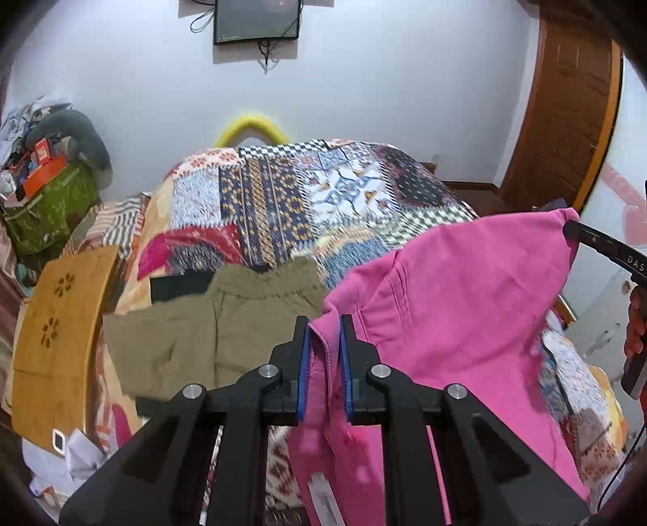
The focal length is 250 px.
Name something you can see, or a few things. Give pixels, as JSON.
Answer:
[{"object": "yellow-brown board", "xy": [56, 336]}, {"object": "pink pants", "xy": [464, 307]}, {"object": "wooden door", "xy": [566, 113]}]

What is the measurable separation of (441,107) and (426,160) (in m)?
0.423

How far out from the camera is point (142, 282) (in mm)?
368

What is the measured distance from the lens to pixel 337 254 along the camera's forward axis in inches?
16.27

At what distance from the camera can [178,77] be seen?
31.62 inches

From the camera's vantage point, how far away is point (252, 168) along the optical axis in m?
0.548

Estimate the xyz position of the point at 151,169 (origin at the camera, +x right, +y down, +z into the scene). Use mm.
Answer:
(-976, -516, 1081)

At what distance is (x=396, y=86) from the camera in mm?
1146

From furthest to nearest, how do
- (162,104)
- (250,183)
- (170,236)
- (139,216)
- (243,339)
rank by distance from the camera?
(162,104)
(139,216)
(250,183)
(170,236)
(243,339)

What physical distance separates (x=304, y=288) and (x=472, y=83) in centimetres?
184.8

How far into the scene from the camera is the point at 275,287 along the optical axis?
14.06 inches

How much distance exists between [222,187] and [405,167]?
434 mm

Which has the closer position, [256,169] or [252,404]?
[252,404]

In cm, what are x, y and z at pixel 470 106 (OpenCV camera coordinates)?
(105.2, -111.8, 131.0)

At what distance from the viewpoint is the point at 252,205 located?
0.507 meters

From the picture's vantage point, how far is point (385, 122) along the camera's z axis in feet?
4.318

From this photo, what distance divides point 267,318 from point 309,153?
1.518 ft
